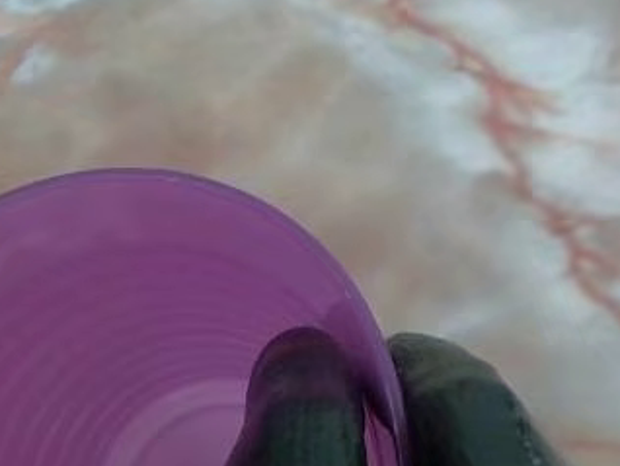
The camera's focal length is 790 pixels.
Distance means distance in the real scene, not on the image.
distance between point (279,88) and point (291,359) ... 195 millimeters
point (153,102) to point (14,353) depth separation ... 153 millimeters
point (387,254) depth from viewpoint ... 214 millimeters
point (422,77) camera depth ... 261 millimeters
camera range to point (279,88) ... 268 millimeters
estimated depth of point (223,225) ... 108 millimeters
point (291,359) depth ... 83 millimeters
